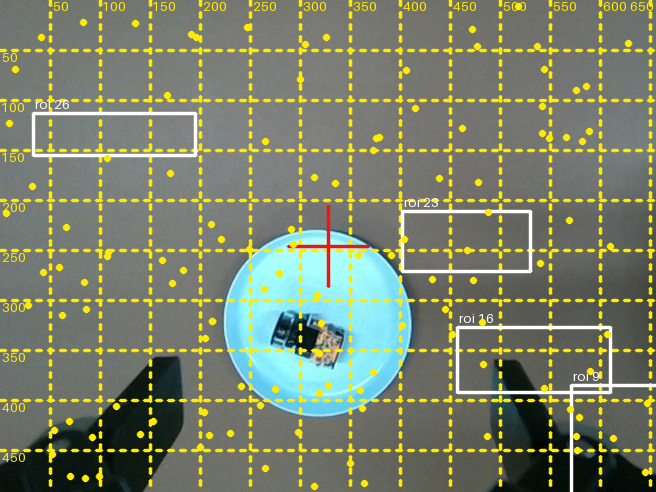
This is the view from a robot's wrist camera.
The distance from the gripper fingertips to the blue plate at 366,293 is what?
Estimated at 36.7 cm.

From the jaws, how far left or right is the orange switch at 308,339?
Maybe 4.9 cm left.

